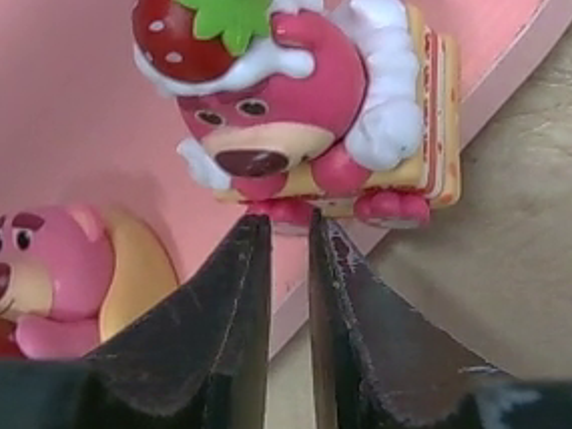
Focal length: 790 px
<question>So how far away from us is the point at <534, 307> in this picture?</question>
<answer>18.0 cm</answer>
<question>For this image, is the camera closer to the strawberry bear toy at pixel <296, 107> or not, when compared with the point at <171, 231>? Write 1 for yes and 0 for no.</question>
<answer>1</answer>
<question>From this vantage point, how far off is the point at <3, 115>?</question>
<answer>25.6 cm</answer>
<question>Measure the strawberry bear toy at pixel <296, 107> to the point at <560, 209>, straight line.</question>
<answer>7.9 cm</answer>
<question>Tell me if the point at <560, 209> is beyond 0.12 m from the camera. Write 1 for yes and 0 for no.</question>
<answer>1</answer>
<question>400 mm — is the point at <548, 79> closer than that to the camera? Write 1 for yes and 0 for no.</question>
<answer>1</answer>
